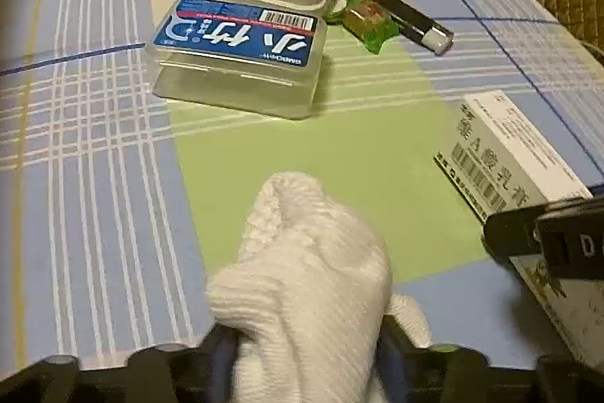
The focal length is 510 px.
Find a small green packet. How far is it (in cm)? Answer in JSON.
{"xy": [370, 22], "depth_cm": 28.9}
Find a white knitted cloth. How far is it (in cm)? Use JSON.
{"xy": [306, 289], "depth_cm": 12.7}
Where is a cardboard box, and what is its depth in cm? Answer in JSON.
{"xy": [494, 153], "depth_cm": 20.6}
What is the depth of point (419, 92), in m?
0.28
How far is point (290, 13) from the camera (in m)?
0.26
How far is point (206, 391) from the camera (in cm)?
9.6
